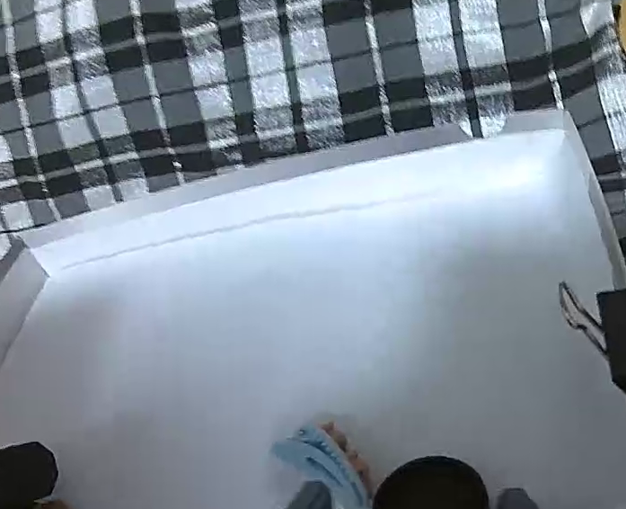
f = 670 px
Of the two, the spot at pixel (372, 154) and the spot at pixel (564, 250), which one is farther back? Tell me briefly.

The spot at pixel (372, 154) is deeper.

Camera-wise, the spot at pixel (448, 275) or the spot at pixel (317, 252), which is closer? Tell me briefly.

The spot at pixel (448, 275) is in front.

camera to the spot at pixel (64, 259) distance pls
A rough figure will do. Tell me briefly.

The camera is 37cm from the spot at pixel (64, 259).

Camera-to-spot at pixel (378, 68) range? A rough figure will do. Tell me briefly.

Somewhere near 33cm.

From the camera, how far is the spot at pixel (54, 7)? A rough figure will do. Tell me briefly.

About 33cm from the camera.

